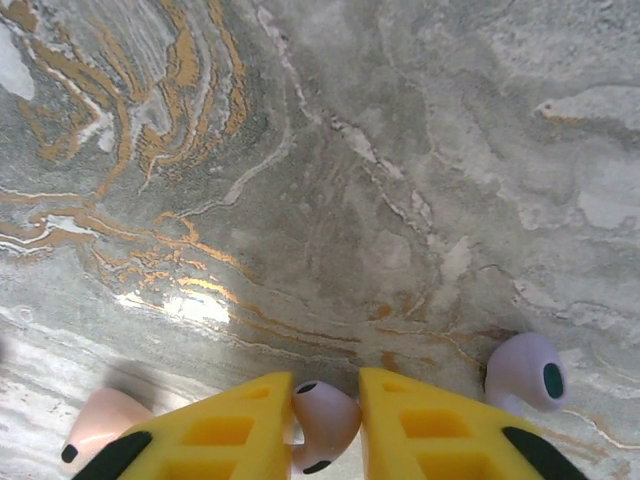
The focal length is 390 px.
Q1. Quick check: width of the lilac earbud located at x=525, y=369?
A1. That'd be about 0.017 meters.

